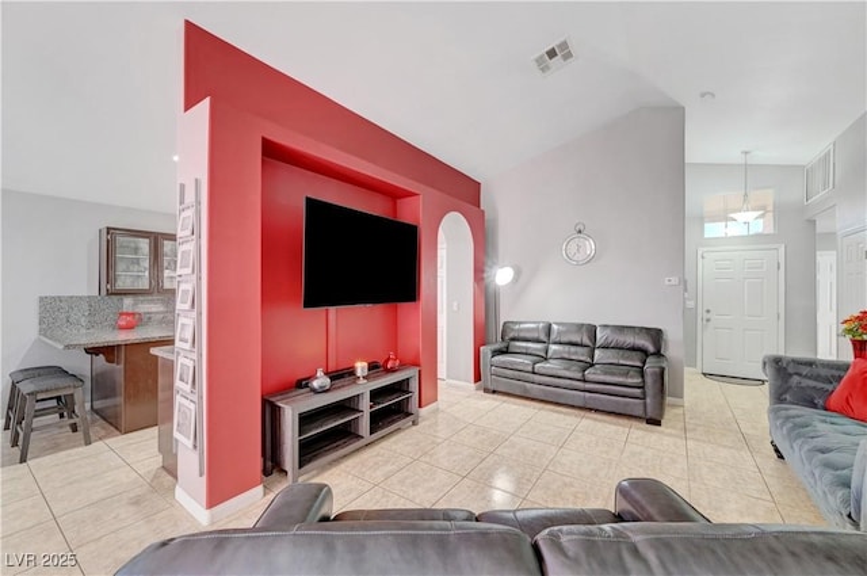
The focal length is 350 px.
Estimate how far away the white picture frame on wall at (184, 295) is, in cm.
206.6
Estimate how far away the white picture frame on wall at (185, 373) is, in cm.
208.0
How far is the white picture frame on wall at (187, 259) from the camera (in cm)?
207.4
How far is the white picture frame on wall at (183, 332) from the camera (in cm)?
207.4
